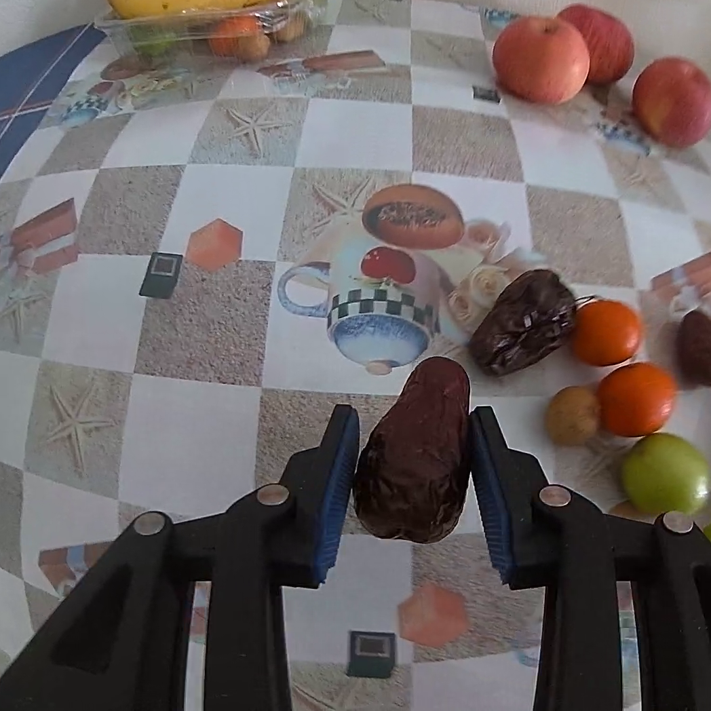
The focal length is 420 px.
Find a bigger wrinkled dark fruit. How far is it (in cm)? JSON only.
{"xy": [410, 486], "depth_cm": 9.7}
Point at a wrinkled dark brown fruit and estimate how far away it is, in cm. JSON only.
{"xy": [530, 320], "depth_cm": 17.9}
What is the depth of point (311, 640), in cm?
13.2
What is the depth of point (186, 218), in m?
0.202
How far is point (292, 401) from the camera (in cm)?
17.6
